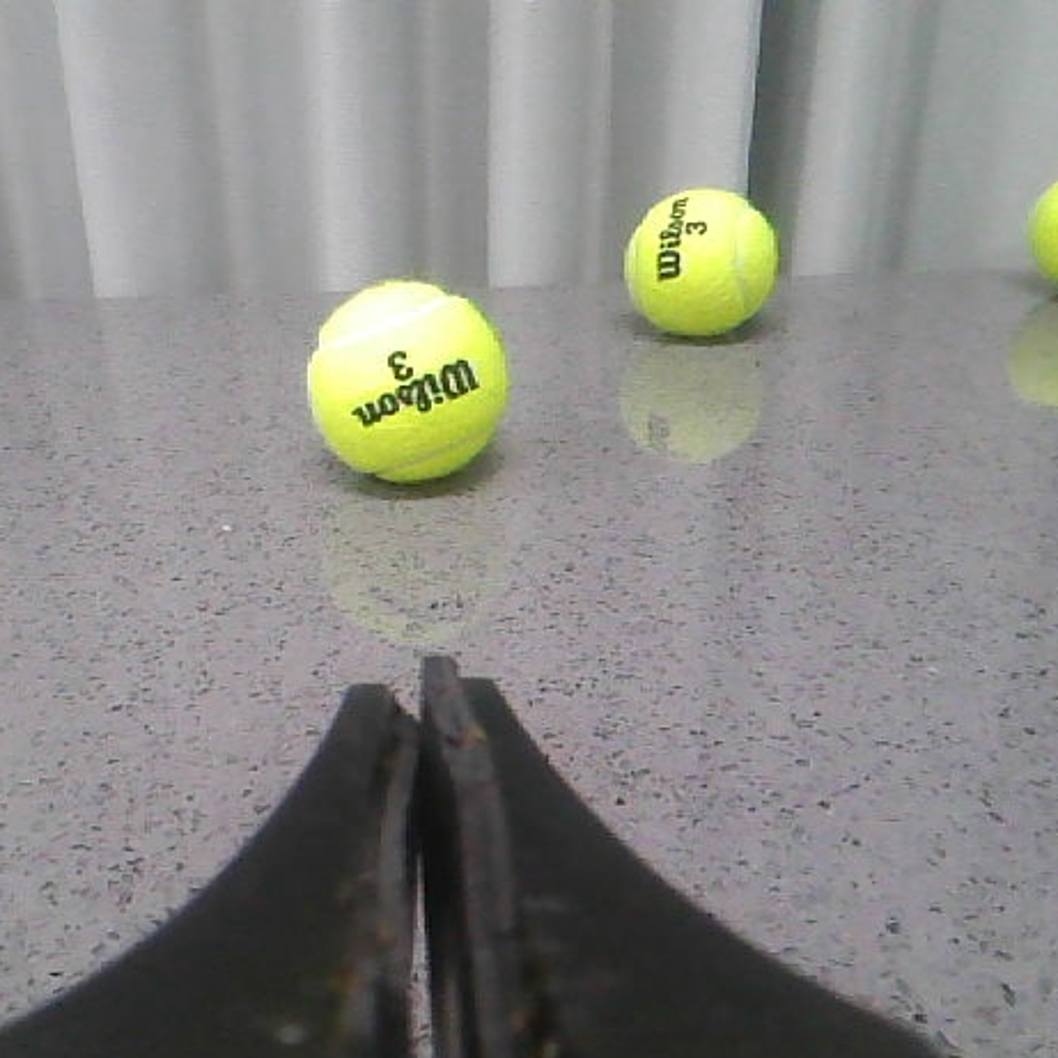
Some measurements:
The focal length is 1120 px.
Query: Set the gripper width for the ball at column 407, row 382: how wide is it in cm?
Result: 6.7 cm
